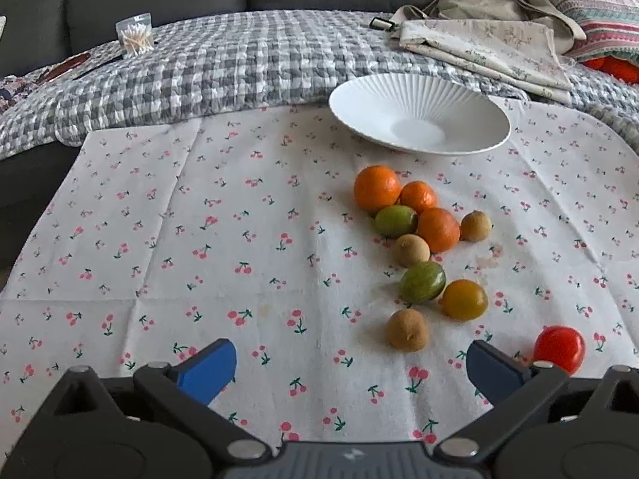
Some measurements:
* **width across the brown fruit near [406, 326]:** 27 millimeters.
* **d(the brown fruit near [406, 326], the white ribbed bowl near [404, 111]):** 323 millimeters.
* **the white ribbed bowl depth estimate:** 445 millimeters.
